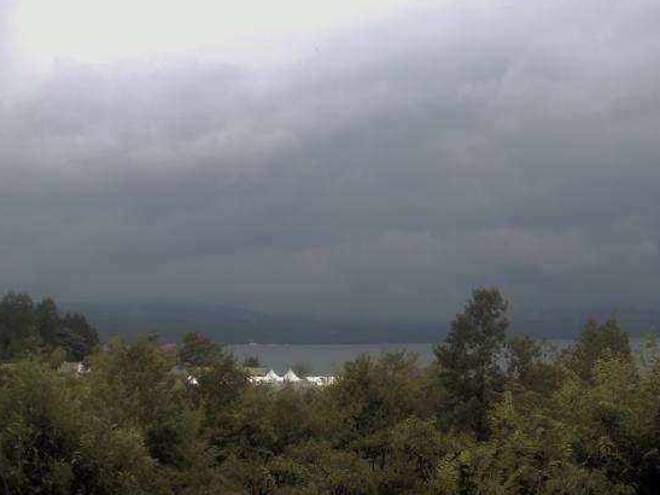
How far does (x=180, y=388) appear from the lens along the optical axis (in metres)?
37.4

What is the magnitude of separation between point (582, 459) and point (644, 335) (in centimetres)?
312

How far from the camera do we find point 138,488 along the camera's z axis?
17942 mm

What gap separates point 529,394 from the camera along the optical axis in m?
33.1

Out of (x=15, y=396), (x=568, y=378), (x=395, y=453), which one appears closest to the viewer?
(x=568, y=378)

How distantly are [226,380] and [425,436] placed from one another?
17.1m

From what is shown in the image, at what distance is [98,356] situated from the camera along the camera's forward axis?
1648 inches

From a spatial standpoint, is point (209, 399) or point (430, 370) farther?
point (430, 370)

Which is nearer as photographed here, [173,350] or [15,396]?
[15,396]

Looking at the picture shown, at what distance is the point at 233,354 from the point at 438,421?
11166 millimetres

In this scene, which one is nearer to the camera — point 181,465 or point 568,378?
point 568,378

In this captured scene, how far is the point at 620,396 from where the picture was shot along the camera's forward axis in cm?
1322

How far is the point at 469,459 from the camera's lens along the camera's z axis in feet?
50.9

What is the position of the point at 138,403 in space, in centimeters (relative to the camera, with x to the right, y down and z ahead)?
(-624, 509, 2644)

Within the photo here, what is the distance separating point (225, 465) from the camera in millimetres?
27696

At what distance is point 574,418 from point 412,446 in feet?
31.2

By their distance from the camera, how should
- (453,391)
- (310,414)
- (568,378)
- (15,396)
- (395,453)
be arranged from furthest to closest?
(453,391)
(310,414)
(395,453)
(15,396)
(568,378)

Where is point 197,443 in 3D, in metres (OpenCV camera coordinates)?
(-4.45, 6.59, 27.24)

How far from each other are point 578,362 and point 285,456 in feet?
46.9

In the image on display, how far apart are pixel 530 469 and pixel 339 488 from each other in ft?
29.4

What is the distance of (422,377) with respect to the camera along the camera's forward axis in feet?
140

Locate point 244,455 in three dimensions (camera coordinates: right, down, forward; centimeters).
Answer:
(-354, 861, 3351)

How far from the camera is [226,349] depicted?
47.0 meters
